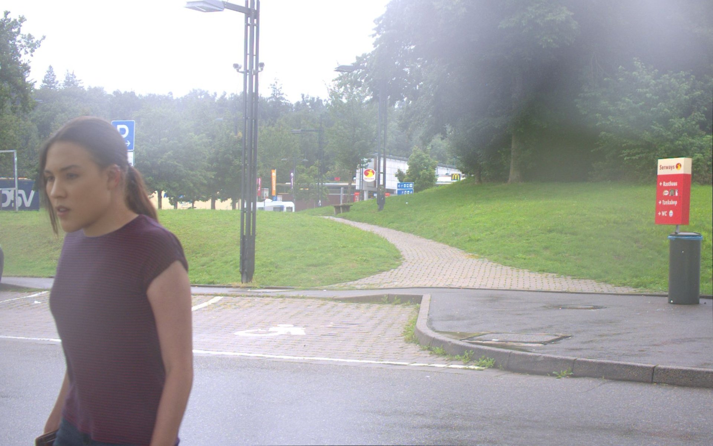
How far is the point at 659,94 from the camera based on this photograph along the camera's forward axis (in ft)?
131

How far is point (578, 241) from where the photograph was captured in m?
28.1

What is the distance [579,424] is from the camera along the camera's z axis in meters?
8.99

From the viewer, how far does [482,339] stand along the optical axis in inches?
525

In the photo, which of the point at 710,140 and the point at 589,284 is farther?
the point at 710,140

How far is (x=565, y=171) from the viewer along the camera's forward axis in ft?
165

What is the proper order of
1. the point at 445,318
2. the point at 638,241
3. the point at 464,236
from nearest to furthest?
1. the point at 445,318
2. the point at 638,241
3. the point at 464,236

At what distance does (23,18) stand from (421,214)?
76.8 ft

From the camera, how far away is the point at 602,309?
16912 millimetres

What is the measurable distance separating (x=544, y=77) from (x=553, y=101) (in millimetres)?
3361

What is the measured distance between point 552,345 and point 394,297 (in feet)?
21.3

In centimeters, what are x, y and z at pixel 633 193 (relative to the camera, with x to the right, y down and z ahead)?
(825, -73, 3758)

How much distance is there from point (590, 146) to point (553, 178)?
6.16ft

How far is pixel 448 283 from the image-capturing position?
851 inches

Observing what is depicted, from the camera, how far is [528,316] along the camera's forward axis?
16014 mm

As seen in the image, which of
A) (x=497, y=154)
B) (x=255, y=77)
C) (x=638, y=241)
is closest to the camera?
(x=255, y=77)

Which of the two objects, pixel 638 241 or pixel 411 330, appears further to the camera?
pixel 638 241

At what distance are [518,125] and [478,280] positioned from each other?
23244mm

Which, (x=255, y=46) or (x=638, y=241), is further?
(x=638, y=241)

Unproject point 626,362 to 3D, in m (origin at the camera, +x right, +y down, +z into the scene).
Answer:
(2.44, 1.28, 11.39)

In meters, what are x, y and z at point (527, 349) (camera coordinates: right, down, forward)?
(1.70, 1.27, 12.42)

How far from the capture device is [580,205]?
110ft

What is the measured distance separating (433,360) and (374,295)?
6.60 m
